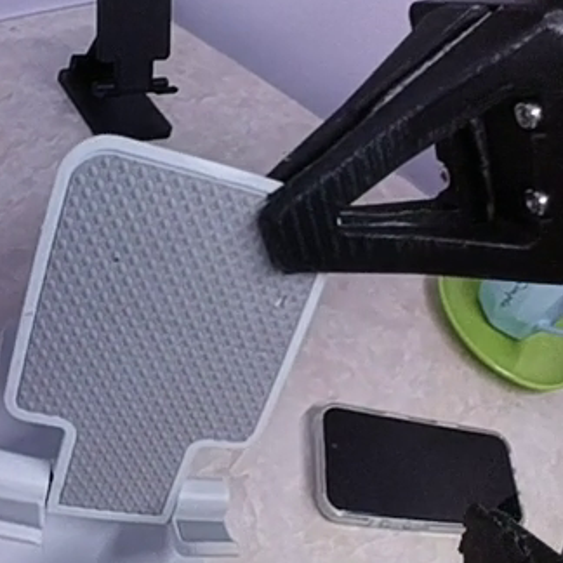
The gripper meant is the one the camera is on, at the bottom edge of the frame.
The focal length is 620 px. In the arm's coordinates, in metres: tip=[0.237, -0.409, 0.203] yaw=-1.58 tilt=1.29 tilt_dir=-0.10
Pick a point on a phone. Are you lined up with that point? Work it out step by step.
Phone: at (393, 471)
Spot straight below the gripper: below the image
Error right in the image ~ 0.171 m
Error up in the image ~ 0.123 m
Image right, in the arm's axes = (cos(yaw), sin(yaw)) = (cos(-1.58), sin(-1.58)) = (-0.009, -1.000)
Image up, in the arm's axes = (-sin(yaw), cos(yaw)) = (1.000, -0.009)
Move = error right * image right + error up * image up = 0.171 * (-0.009, -1.000) + 0.123 * (1.000, -0.009) = (0.121, -0.172) m
Target = tip + move = (0.237, -0.409) + (0.121, -0.172) = (0.358, -0.581) m
Distance to move = sqrt(0.121**2 + (-0.172)**2) = 0.210 m
Lined up (within 0.02 m)? 0.210 >= 0.02, so no
